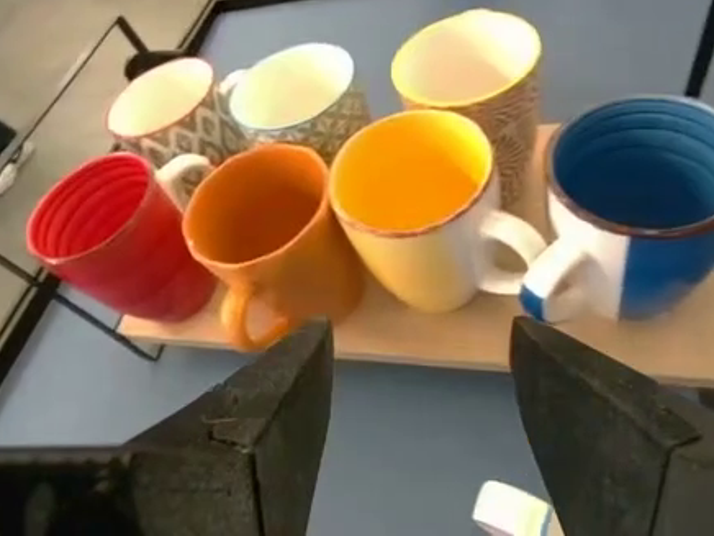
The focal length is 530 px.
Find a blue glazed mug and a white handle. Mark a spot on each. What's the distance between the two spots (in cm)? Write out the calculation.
Blue glazed mug: at (652, 158), depth ≈ 26.3 cm
White handle: at (503, 227), depth ≈ 25.2 cm
Gap across the image ≈ 8.5 cm
Depth gap = 26.3 − 25.2 = 1.1 cm
Distance = √(gap across the image² + depth gap²) = √(8.5² + 1.1²) = 8.6 cm
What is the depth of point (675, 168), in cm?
25.8
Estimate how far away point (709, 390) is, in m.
0.289
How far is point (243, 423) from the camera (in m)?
0.063
